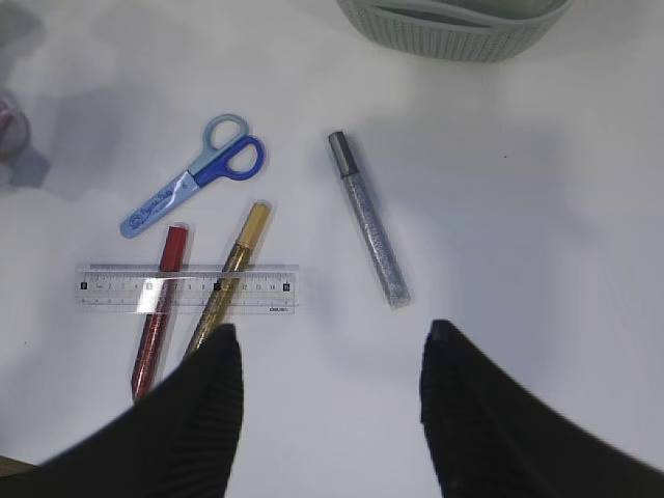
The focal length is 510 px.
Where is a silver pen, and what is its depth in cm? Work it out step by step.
Position in the image: (390, 277)
Opposite edges: (335, 133), (401, 305)
Span in pixels = sqrt((401 - 335)**2 + (305 - 133)**2) = 184 px
True span ~ 12.8 cm
Depth = focal length * true span / span in pixels = 510 * 12.8 / 184 = 35.5 cm
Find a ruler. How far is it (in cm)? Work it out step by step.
Position in the image: (107, 287)
Opposite edges: (186, 267), (186, 313)
Span in pixels = 313 - 267 = 46 px
True span ~ 3.3 cm
Depth = focal length * true span / span in pixels = 510 * 3.3 / 46 = 36.6 cm
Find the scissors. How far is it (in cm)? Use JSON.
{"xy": [211, 165], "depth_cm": 37.6}
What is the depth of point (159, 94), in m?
0.394
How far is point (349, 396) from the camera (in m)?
0.352
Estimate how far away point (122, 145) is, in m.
0.395
